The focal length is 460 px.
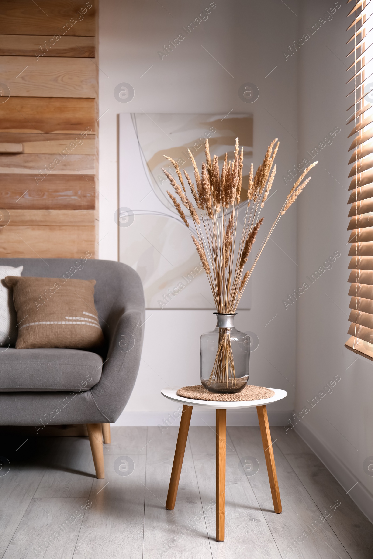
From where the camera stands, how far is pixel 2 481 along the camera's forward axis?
74.2 inches

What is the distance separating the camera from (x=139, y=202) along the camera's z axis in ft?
8.78

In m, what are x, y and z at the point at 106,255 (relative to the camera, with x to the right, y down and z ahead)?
(-0.47, -0.14, 2.69)

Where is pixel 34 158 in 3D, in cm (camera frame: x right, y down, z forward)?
(-86, -69, 258)

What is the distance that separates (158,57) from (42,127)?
0.79m

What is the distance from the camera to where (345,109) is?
6.43 ft

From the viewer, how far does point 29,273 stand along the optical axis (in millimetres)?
2395

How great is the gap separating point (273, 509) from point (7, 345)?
1.36 metres

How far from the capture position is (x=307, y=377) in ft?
8.15

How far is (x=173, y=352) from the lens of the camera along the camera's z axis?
2.71 meters

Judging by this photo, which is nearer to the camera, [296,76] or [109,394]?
[109,394]

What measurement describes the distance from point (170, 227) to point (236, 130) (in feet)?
2.28

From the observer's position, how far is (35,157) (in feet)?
8.47

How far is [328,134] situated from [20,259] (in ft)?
5.54

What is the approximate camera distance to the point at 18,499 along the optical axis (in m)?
1.72

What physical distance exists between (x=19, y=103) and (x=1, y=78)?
0.17m

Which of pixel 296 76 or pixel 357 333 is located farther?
pixel 296 76

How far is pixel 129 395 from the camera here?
1.86m

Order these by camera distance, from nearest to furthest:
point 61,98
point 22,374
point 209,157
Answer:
point 209,157 → point 22,374 → point 61,98

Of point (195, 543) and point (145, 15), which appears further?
point (145, 15)

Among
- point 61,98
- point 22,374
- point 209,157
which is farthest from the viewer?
point 61,98

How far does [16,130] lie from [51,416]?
5.41ft

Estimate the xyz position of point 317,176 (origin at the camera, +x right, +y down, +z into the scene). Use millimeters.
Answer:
(673, -530, 2336)
